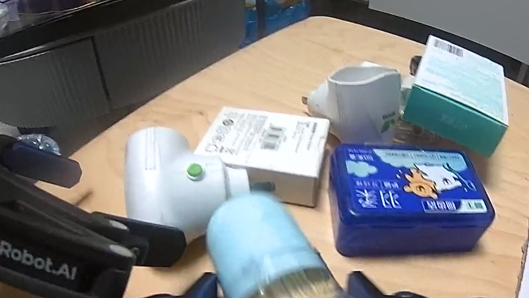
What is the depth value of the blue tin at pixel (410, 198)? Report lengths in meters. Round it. 0.17 m
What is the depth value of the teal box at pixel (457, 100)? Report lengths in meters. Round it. 0.20 m
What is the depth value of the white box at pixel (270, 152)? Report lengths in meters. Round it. 0.20 m
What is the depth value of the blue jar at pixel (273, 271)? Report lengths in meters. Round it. 0.12 m
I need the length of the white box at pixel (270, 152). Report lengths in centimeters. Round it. 7 cm
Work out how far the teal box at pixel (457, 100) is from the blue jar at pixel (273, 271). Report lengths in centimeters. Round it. 16 cm
